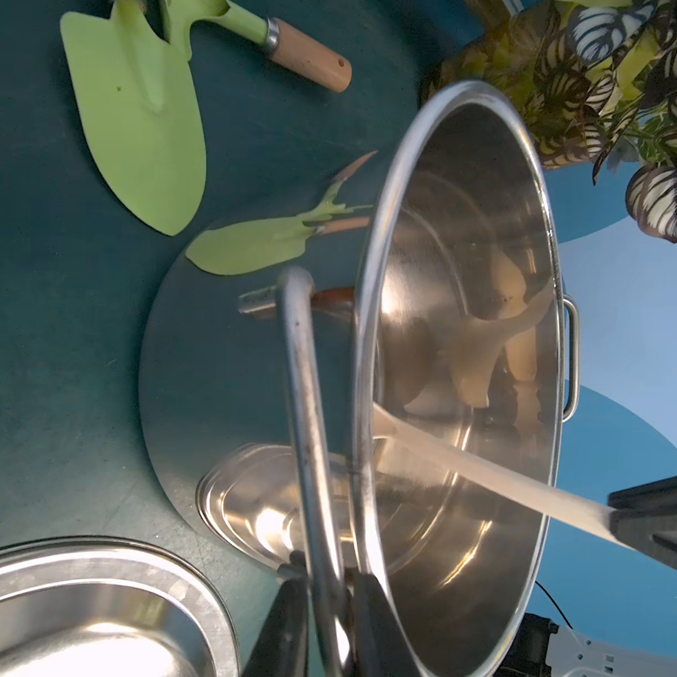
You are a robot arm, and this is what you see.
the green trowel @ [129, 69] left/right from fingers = left by 109 millimeters
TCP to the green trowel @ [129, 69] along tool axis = 184 millimeters
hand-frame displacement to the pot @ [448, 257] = right by 85 millimeters, up by 20 millimeters, forward by 214 millimeters
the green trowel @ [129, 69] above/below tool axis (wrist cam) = up by 123 millimeters
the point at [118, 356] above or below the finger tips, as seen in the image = above
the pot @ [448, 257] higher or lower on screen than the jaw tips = higher
